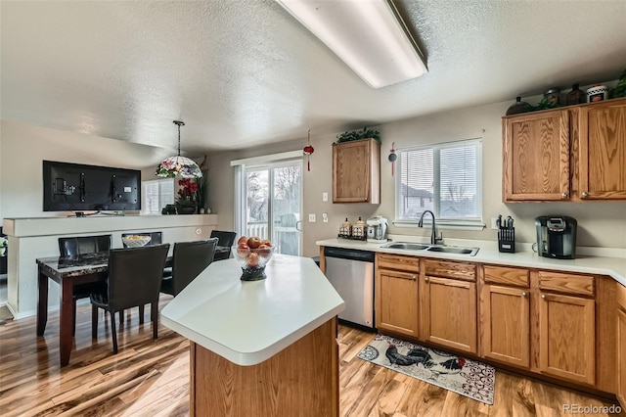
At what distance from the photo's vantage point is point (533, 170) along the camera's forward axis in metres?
2.23

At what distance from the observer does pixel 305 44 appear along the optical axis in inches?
65.9

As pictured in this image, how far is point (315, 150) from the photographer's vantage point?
3.86 meters

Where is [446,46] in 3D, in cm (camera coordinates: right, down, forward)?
(82, -99, 169)

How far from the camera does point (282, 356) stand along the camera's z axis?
44.5 inches

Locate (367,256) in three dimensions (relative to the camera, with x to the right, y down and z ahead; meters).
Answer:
(0.56, 0.50, 2.82)

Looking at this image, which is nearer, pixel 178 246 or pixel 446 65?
pixel 446 65

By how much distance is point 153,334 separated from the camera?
276 centimetres

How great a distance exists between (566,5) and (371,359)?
259 cm

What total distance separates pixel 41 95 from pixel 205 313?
2791mm

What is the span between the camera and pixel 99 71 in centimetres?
202

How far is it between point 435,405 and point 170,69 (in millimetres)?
2936

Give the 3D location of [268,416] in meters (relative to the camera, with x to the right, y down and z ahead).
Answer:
(-0.18, 0.83, 1.10)

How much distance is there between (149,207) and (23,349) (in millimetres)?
4728

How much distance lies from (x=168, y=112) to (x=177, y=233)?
8.10ft

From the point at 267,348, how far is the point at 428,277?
79.6 inches

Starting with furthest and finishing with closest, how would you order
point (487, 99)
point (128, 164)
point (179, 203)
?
point (128, 164) → point (179, 203) → point (487, 99)

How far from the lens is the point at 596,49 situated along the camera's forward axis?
5.68ft

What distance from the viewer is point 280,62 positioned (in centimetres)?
188

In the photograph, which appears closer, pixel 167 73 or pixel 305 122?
pixel 167 73

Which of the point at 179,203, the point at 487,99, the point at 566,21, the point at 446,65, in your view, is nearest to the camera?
the point at 566,21

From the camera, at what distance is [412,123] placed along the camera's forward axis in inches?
121

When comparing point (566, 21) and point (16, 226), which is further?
point (16, 226)
